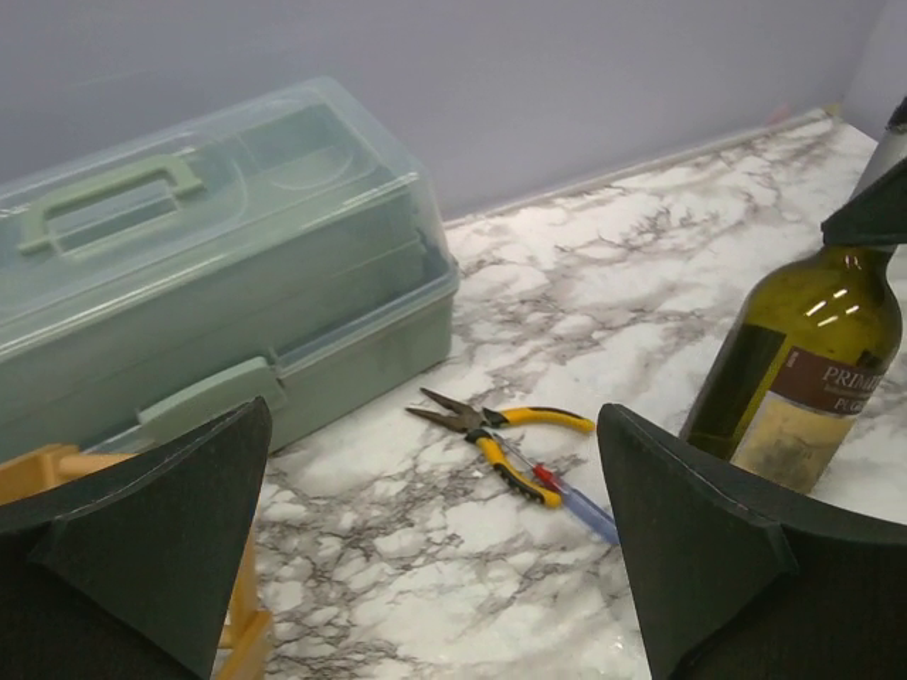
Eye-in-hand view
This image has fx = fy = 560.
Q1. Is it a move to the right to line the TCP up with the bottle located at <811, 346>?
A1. yep

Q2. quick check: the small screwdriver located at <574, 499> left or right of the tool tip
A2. right

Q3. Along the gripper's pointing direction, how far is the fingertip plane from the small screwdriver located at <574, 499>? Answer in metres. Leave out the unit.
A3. 0.108

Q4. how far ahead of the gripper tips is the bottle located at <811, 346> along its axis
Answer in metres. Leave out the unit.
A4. 0.091

